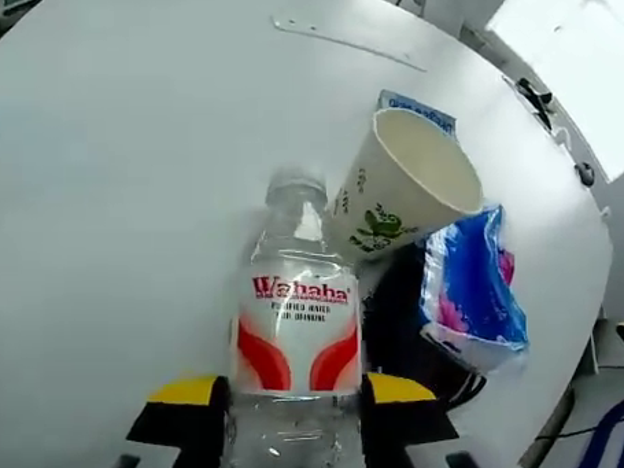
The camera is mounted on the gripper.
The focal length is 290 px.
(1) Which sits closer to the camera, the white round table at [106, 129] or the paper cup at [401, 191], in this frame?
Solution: The paper cup sits closer.
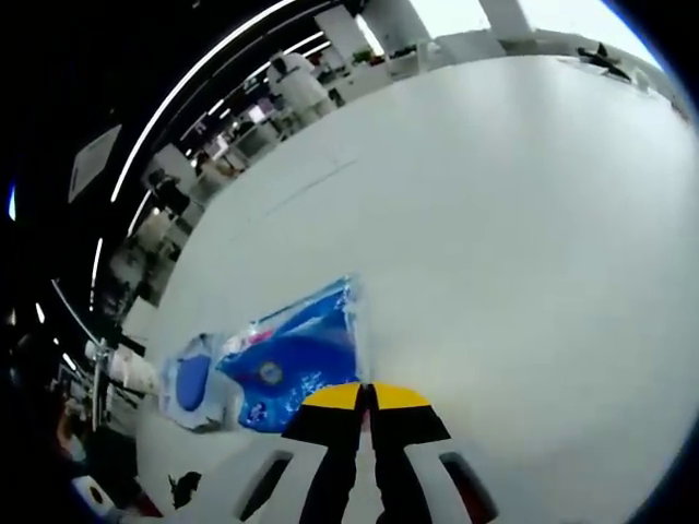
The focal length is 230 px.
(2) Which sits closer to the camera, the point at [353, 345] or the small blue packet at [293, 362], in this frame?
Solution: The point at [353, 345] sits closer.
